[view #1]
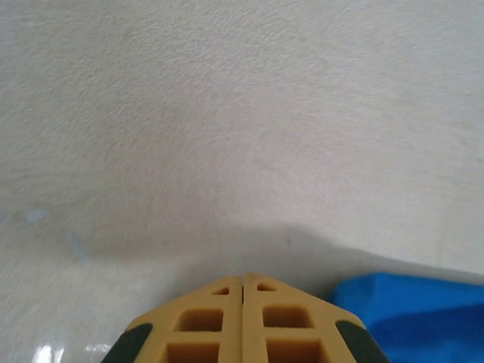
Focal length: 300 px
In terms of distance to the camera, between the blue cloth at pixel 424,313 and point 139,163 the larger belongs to the blue cloth at pixel 424,313.
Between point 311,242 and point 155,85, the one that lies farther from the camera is point 311,242.
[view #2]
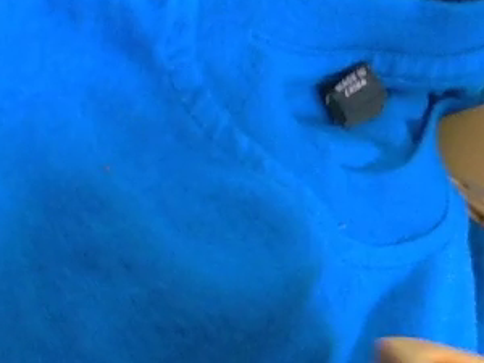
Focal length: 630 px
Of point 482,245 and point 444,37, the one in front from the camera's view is point 444,37.
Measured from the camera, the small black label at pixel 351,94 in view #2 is 6.1 inches away.
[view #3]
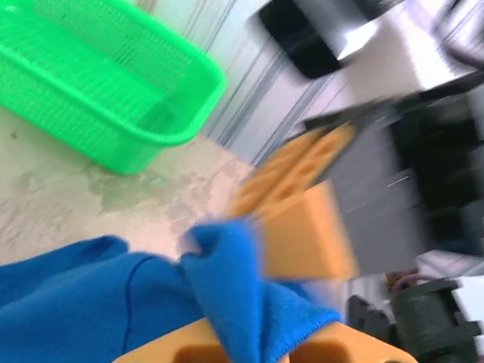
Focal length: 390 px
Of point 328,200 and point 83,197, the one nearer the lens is point 328,200.
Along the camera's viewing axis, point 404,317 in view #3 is 15.6 inches out.
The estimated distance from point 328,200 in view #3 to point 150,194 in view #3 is 15.0 inches.
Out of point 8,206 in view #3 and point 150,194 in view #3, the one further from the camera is point 150,194 in view #3.
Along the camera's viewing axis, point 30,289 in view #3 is 12.8 inches out.
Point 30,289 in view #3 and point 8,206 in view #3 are 3.8 inches apart.
